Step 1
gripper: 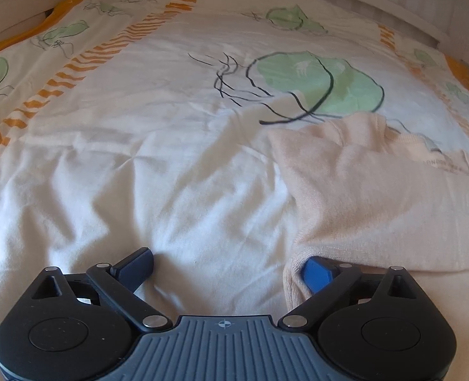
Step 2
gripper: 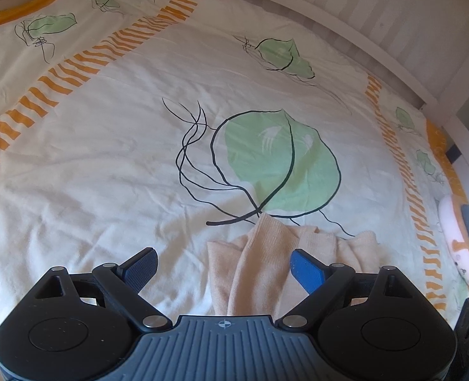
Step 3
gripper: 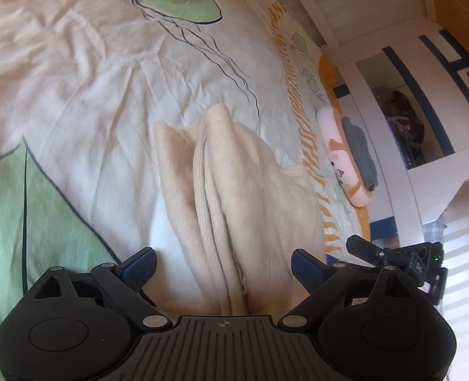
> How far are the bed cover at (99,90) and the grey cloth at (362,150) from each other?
The distance is about 0.812 m.
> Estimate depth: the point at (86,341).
Roughly 0.043 m.
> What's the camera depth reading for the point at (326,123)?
It's roughly 0.684 m from the lens.
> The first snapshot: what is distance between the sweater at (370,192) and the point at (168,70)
Close to 0.310 m.
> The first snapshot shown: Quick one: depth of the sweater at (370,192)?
Its depth is about 0.166 m.
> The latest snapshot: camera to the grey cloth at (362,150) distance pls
I'd estimate 0.737 m.
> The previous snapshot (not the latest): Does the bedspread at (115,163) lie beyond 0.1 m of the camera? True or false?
True.
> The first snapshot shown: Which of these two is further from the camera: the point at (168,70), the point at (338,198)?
That's the point at (168,70).
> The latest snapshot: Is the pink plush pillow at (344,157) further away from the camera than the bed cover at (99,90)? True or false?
True.
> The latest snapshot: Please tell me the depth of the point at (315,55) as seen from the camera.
Close to 1.078 m.
